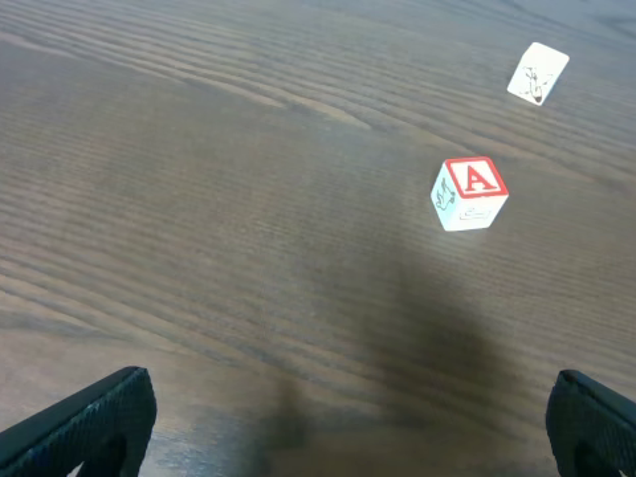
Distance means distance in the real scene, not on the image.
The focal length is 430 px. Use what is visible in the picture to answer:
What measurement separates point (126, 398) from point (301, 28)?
0.34 m

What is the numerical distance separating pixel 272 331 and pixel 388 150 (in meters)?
0.14

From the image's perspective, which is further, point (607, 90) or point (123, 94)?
point (607, 90)

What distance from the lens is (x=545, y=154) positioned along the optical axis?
0.29m

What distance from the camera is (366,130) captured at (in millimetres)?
292

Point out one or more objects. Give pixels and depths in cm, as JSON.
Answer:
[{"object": "yellow block", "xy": [539, 73], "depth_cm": 31.1}]

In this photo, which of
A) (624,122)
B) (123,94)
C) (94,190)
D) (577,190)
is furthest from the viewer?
(624,122)

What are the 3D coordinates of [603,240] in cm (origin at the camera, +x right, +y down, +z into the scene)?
(17.6, 0.1, 25.2)

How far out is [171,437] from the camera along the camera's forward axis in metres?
0.18

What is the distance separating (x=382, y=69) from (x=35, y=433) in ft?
1.07

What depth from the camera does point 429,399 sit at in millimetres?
194

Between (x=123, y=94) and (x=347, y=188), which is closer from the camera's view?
(x=347, y=188)

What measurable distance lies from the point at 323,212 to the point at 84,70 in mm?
202

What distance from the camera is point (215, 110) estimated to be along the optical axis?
0.964 feet

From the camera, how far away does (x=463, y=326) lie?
0.21m

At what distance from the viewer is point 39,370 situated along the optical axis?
0.19 metres

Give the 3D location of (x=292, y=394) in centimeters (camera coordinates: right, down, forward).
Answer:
(-1.1, 6.9, 19.3)

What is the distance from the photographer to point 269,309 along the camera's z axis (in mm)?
215
